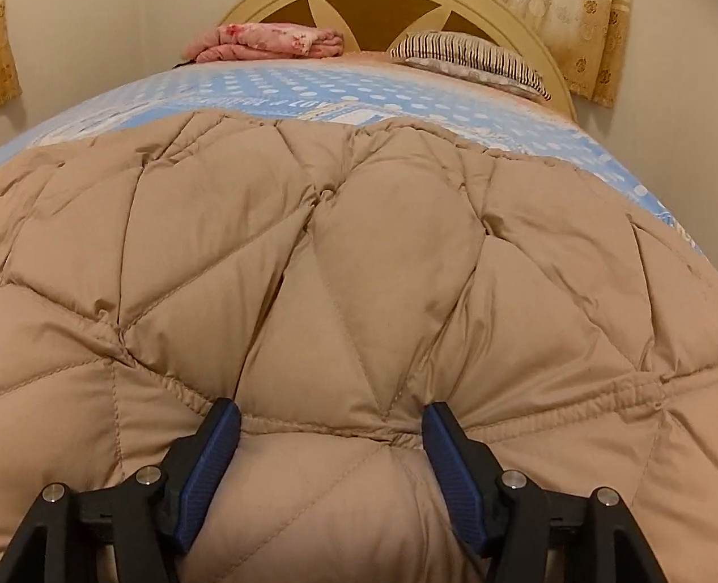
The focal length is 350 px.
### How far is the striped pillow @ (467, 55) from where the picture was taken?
I'd estimate 105.8 cm.

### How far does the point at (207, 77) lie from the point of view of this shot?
The camera is 69.6 cm from the point at (207, 77).

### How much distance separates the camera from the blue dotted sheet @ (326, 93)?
Around 55.1 cm.

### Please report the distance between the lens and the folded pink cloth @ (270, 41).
About 96.9 cm from the camera.

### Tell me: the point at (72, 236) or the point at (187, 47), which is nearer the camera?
The point at (72, 236), I think.

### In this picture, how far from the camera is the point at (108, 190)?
Depth: 14.0 cm.

